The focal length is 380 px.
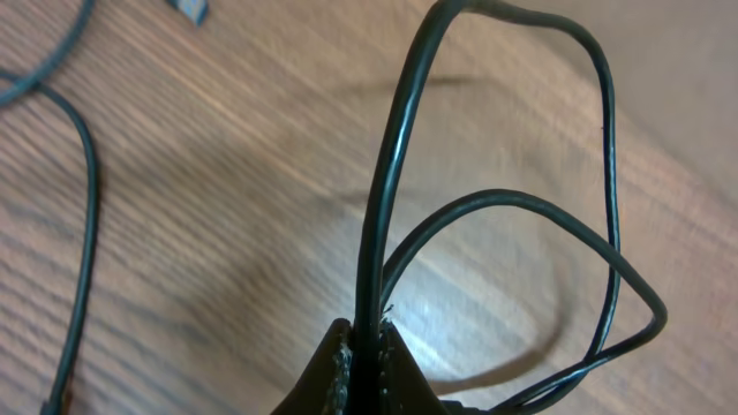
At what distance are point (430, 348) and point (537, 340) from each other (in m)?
0.06

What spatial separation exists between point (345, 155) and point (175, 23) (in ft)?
0.37

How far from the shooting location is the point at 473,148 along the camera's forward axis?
218mm

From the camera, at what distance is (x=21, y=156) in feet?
0.54

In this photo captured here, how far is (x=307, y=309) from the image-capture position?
0.18 meters

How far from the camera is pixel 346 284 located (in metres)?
0.18

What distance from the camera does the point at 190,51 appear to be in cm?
19.3

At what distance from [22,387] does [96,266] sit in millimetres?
51

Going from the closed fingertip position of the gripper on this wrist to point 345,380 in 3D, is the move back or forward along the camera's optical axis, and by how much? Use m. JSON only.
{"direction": "back", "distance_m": 0.029}

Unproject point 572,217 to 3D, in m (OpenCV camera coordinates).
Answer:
(0.117, 0.005, 0.216)

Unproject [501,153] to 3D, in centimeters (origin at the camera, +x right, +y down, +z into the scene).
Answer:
(7.7, -3.2, 22.1)

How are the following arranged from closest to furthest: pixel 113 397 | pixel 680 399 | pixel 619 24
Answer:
pixel 113 397 < pixel 680 399 < pixel 619 24

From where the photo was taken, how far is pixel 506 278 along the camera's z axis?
8.07 inches

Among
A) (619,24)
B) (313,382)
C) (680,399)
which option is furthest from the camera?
(619,24)

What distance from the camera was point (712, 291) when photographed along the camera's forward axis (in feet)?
0.77

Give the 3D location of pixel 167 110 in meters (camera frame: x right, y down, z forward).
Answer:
(-0.100, -0.048, 0.184)

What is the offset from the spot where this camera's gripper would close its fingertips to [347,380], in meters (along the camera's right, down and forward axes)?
(-0.003, -0.002, -0.028)

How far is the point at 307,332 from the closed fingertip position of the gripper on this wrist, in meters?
0.09

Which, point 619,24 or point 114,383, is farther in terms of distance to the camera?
point 619,24

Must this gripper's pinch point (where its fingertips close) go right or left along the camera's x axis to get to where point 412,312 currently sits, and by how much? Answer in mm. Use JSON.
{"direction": "right", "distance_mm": 22}

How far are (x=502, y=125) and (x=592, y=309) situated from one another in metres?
0.12

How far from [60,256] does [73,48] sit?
0.330ft

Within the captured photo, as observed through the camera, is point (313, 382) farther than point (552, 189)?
No

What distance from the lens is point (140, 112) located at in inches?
7.11

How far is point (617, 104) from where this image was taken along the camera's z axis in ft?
0.81

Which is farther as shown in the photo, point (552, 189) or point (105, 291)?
point (552, 189)

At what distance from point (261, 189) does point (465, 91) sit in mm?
133
